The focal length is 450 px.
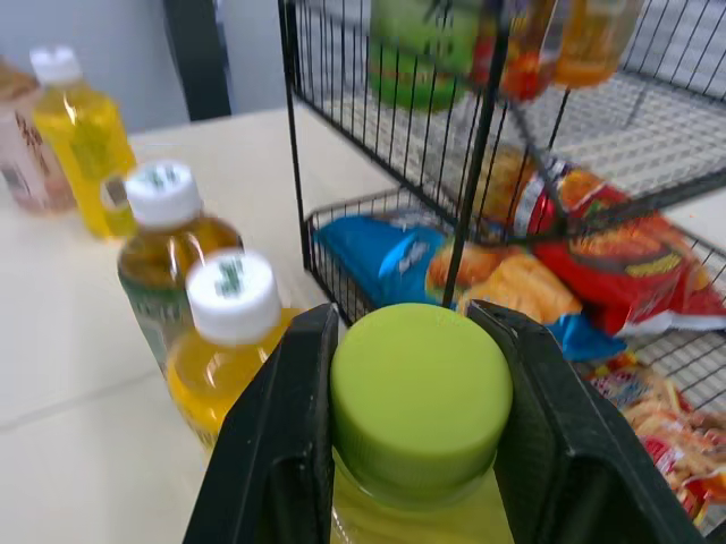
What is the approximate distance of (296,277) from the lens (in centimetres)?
37.7

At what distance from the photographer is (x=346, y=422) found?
69mm

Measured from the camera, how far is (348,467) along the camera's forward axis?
74mm

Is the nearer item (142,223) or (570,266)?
(142,223)

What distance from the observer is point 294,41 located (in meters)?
0.26

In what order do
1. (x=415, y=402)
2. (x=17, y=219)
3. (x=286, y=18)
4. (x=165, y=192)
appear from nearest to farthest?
1. (x=415, y=402)
2. (x=165, y=192)
3. (x=286, y=18)
4. (x=17, y=219)

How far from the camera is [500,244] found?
0.504ft

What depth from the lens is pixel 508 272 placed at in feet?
0.86

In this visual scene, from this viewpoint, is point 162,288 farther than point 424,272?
No

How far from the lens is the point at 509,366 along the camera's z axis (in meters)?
0.07

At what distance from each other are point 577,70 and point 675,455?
0.24m

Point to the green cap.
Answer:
(418, 391)

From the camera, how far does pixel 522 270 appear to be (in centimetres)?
26.7

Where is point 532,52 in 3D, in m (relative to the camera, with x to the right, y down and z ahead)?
(0.096, -0.126, 0.254)

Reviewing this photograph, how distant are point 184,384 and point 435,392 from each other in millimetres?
123

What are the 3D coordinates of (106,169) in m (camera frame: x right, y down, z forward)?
(-0.215, -0.085, 0.365)

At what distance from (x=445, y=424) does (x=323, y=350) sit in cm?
2.3

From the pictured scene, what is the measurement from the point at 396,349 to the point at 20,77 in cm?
46.1
